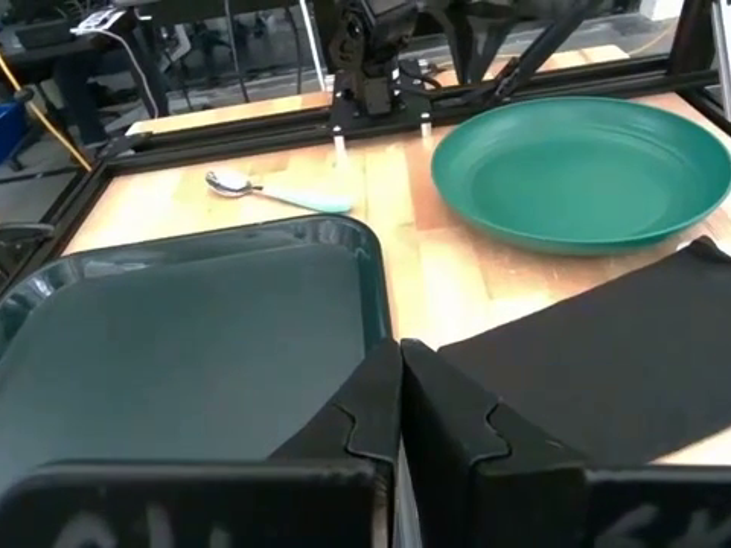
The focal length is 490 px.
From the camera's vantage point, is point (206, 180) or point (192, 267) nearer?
point (192, 267)

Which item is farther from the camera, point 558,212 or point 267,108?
point 267,108

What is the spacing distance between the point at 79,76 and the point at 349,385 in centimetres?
261.4

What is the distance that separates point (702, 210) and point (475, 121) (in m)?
0.23

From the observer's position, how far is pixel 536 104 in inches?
20.74

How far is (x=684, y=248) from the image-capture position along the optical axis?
1.265ft

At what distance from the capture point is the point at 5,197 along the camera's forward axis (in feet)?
8.36

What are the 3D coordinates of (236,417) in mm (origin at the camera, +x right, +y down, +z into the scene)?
(-86, 96, 326)

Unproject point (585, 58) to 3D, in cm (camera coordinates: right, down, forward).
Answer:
(29.3, -28.8, 66.2)

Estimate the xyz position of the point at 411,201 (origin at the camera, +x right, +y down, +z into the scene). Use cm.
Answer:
(4.6, -7.2, 49.1)

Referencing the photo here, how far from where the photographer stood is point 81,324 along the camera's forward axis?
16.45 inches

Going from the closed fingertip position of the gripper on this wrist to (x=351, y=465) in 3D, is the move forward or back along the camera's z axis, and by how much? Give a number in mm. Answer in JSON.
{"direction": "back", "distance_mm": 74}

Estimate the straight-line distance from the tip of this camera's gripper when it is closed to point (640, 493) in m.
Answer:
0.08

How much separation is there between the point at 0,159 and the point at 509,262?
10.965ft

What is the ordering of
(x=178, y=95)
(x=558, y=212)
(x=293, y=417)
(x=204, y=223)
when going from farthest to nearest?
(x=178, y=95), (x=204, y=223), (x=558, y=212), (x=293, y=417)

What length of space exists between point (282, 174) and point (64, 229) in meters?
0.24

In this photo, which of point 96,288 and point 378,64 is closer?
point 96,288

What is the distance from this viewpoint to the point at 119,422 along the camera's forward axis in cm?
33.6

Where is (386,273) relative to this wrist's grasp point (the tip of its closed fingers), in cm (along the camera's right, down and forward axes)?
(0.9, -2.1, 30.8)

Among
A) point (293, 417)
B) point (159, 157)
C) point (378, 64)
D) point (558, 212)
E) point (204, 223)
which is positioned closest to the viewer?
point (293, 417)

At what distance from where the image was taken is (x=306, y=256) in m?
0.45

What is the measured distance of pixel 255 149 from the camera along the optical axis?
0.62 metres

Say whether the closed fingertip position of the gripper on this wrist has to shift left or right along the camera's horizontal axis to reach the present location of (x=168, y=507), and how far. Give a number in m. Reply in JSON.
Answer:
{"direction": "left", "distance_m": 0.022}

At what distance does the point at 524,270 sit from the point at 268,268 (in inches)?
8.61

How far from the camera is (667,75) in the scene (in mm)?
579

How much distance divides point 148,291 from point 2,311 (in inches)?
5.04

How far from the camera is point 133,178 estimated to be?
619 mm
